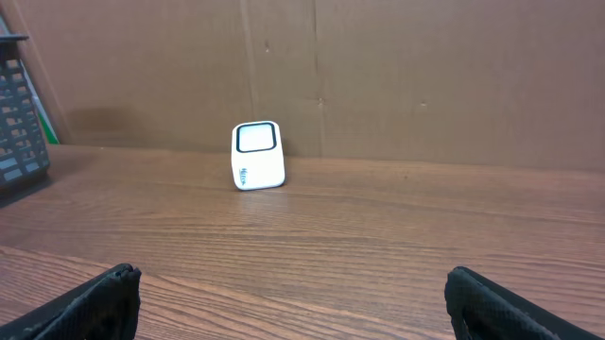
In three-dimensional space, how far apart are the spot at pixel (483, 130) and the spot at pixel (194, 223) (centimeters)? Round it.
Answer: 52
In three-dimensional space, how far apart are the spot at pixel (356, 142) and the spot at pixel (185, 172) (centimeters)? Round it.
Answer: 36
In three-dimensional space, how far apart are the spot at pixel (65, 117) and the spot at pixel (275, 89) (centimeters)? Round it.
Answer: 65
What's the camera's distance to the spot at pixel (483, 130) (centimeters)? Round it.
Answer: 54
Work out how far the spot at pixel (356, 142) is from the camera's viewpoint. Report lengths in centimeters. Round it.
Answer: 63
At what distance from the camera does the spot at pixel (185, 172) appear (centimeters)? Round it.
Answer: 64
